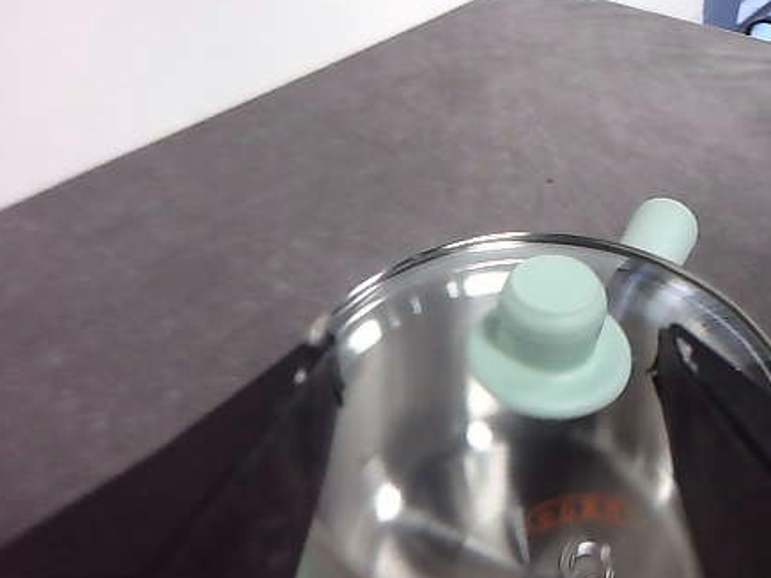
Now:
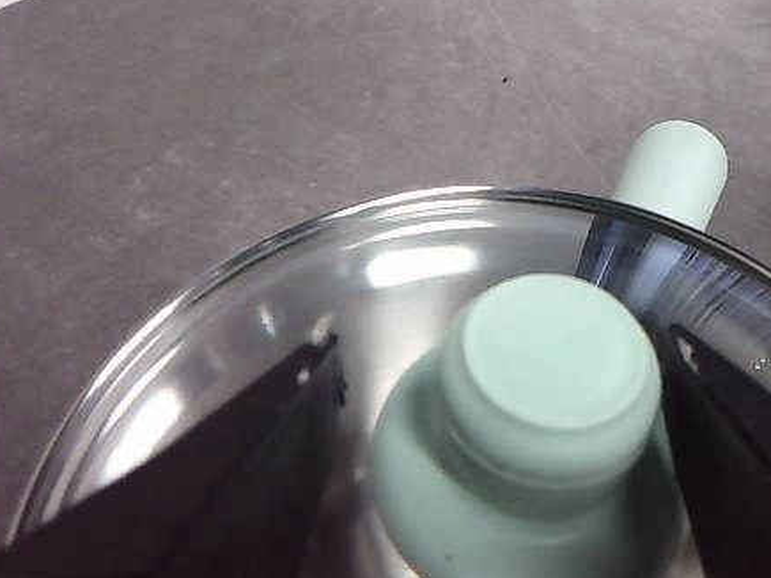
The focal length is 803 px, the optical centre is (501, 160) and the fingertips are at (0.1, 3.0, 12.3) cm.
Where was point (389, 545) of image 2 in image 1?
[478, 387]
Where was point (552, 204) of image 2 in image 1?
[571, 244]
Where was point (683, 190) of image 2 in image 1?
[664, 245]
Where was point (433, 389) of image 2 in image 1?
[498, 320]
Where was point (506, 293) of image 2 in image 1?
[533, 261]
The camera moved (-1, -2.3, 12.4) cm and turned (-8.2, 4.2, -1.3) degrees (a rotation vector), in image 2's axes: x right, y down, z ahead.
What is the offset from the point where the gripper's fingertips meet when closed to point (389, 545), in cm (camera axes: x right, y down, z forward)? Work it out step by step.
Match in image 1: (478, 387)
Lens distortion: small
Without the rotation = (478, 387) rotated by (8.2, -4.2, 1.3) degrees = (417, 266)
Disparity in y = 266 - 545 = -279 px
Pixels from centre = 266 - 160 = 106 px
Depth = (focal length · move down - pixels from centre · move ahead) / disparity = (803 · (-2.3) - 106 · 12.4) / (-279) = (-1846.9 - 1314.4) / (-279) = -3161.3 / (-279) = 11.3 cm
Right of the camera = (x - centre x) · depth / focal length = (389 - 501) · 11.3 / 803 = -1.6 cm
Down from the camera = (y - centre y) · depth / focal length = (545 - 160) · 11.3 / 803 = 5.4 cm
From the fingertips = (right, down, depth) - fingertips = (-1.6, 5.4, 11.3) - (0.1, 3.0, 12.3) = (-1.7, 2.4, -1.0) cm
Between the fingers? no
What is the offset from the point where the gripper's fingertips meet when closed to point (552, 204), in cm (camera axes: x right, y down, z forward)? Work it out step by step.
Match in image 1: (571, 244)
Lens distortion: small
Without the rotation = (571, 244) rotated by (8.2, -4.2, 1.3) degrees = (511, 130)
Disparity in y = 130 - 204 = -74 px
Pixels from centre = 130 - 160 = -30 px
Depth = (focal length · move down - pixels from centre · move ahead) / disparity = (803 · (-2.3) - (-30) · 12.4) / (-74) = (-1846.9 - (-372)) / (-74) = -1474.9 / (-74) = 19.9 cm
Right of the camera = (x - centre x) · depth / focal length = (552 - 501) · 19.9 / 803 = 1.3 cm
Down from the camera = (y - centre y) · depth / focal length = (204 - 160) · 19.9 / 803 = 1.1 cm
From the fingertips = (right, down, depth) - fingertips = (1.3, 1.1, 19.9) - (0.1, 3.0, 12.3) = (1.2, -1.9, 7.6) cm
Between the fingers? no
